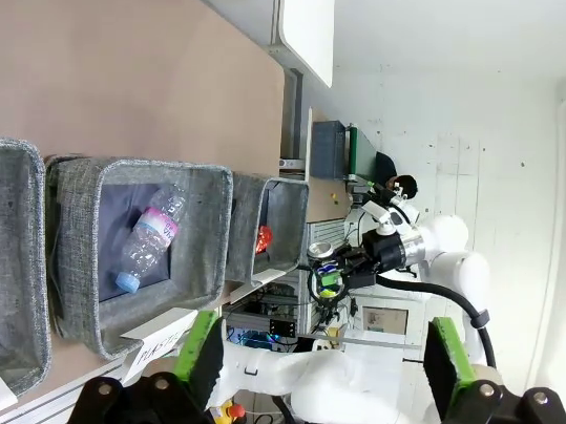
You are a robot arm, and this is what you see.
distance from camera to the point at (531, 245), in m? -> That's 2.879 m.
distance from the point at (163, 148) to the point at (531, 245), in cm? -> It comes to 334.0 cm.
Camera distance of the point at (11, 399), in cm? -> Maybe 25.2 cm.
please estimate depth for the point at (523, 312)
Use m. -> 2.905 m or so.
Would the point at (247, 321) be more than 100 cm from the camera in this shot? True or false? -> true
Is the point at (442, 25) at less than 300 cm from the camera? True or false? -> true
